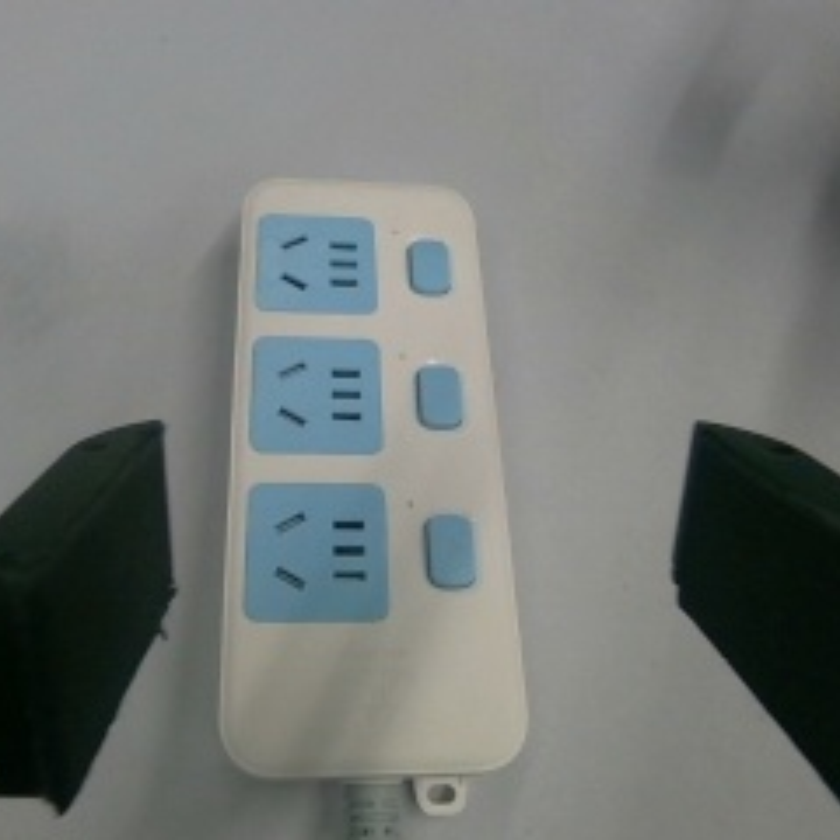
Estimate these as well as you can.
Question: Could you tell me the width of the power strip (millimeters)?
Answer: 69

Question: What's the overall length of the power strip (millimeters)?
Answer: 162

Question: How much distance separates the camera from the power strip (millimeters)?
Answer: 190

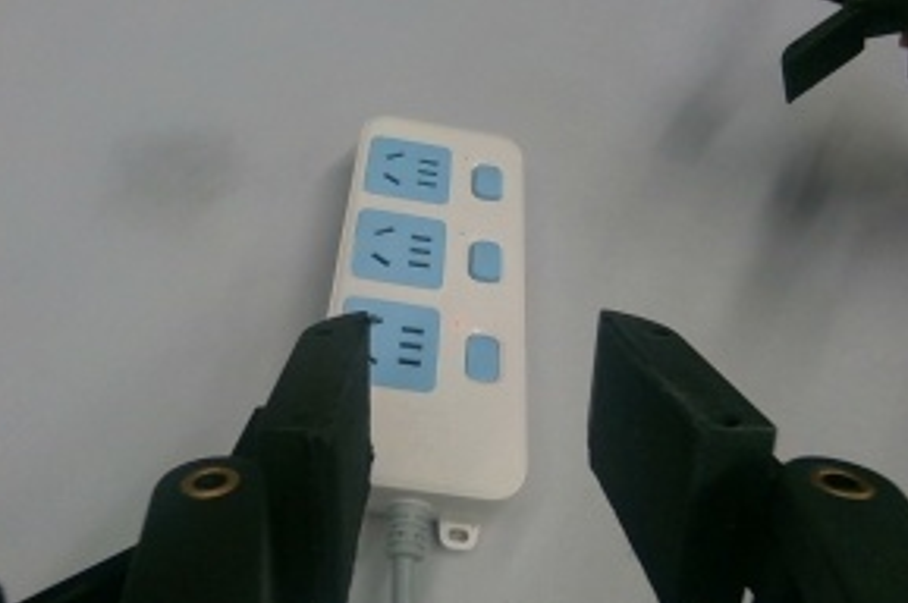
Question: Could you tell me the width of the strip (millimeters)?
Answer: 70

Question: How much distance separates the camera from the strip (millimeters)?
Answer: 243

